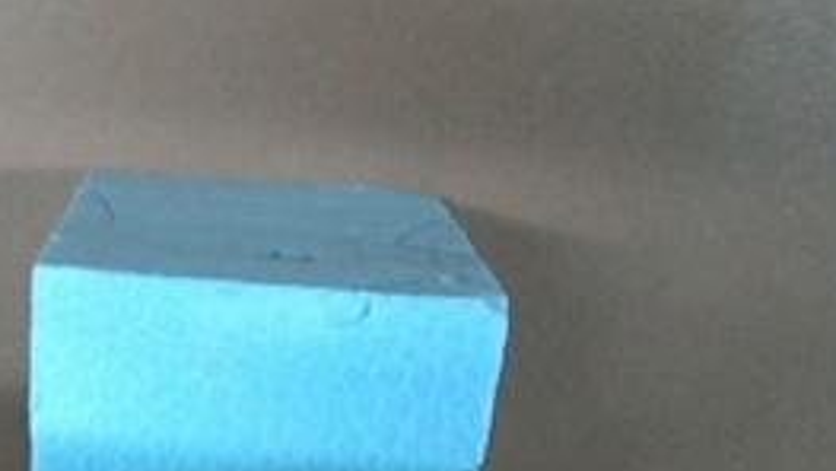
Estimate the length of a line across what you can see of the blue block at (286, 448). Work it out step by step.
True span ≈ 5.7 cm
Edges: (31, 434), (485, 460)
Span in pixels = √((485 − 31)² + (460 − 434)²) = 455 px
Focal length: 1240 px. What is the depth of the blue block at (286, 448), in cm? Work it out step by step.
Distance from the camera = focal length × true span / span in pixels = 1240 × 5.7 / 455 = 15.5 cm
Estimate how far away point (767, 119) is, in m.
0.210
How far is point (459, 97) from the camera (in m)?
0.207
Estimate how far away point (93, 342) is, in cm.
15.2
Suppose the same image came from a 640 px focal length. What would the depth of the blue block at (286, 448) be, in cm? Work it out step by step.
Distance from the camera = focal length × true span / span in pixels = 640 × 5.7 / 455 = 8.0 cm
